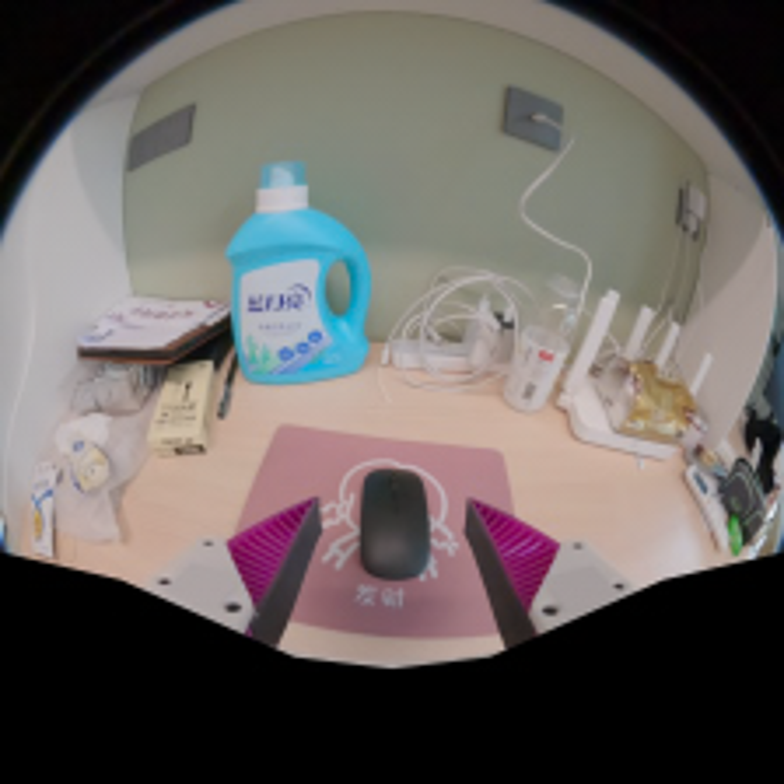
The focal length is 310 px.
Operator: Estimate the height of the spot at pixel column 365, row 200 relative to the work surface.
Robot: about 8.9in
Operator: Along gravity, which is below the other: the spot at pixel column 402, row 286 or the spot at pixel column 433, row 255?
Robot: the spot at pixel column 402, row 286
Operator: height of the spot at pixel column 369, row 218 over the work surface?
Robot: about 7.8in
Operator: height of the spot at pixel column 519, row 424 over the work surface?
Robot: about 0.0in
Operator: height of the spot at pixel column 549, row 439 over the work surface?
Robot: about 0.0in
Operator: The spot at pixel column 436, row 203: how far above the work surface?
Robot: about 9.1in
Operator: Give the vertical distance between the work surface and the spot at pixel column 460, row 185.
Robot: about 10.4in
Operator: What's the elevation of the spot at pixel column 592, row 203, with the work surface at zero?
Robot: about 11.9in
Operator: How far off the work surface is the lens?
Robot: about 10.2in
